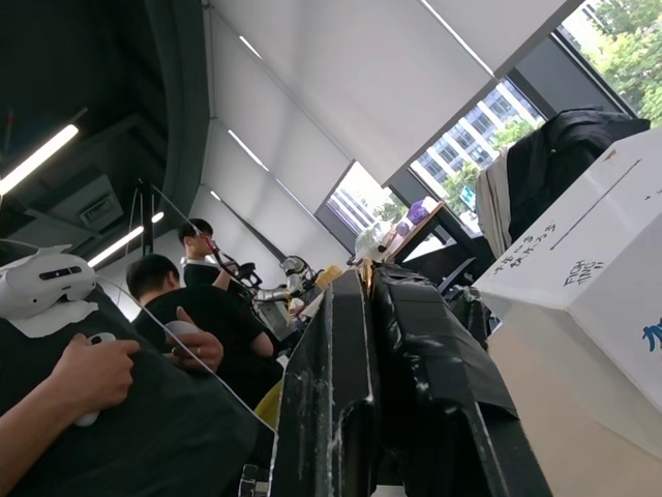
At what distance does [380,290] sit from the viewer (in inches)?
3.15

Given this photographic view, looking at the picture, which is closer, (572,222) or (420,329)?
(420,329)

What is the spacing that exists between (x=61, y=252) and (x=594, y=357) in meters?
0.60

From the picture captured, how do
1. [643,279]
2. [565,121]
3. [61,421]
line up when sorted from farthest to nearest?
[565,121] > [61,421] > [643,279]

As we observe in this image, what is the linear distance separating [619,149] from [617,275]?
0.366ft

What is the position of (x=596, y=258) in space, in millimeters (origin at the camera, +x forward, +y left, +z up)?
(206, -138, -4)

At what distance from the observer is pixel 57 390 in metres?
0.44

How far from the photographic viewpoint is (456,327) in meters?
0.07

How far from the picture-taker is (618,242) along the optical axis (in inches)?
8.06

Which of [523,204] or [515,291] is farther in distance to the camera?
[523,204]

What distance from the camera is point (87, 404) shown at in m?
0.45

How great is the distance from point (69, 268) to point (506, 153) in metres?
0.98

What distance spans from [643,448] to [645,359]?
0.10m

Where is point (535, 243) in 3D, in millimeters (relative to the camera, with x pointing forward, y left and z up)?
(278, -144, 4)

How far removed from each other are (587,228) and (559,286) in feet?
0.12

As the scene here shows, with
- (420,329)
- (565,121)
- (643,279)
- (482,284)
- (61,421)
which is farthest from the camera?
(565,121)

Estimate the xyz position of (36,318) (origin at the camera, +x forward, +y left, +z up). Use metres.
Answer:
(0.507, 0.352, -0.084)

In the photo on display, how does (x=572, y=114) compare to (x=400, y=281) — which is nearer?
(x=400, y=281)

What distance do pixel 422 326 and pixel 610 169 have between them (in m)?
0.26

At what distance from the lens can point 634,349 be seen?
0.659 ft

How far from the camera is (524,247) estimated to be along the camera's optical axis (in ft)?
0.94

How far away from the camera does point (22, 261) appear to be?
51.0cm

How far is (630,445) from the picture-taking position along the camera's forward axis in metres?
0.27
